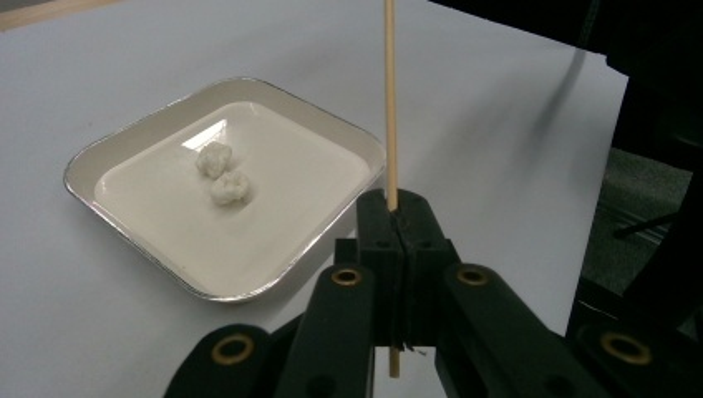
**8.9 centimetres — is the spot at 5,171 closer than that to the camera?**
no

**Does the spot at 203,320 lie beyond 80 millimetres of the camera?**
yes

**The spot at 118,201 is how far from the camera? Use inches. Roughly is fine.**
About 8 inches.

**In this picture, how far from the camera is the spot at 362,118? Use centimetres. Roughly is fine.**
Depth: 29 centimetres.

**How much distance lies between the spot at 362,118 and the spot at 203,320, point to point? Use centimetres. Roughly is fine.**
Straight line: 19 centimetres.

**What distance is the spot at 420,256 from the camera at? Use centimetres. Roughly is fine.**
It's roughly 8 centimetres from the lens.

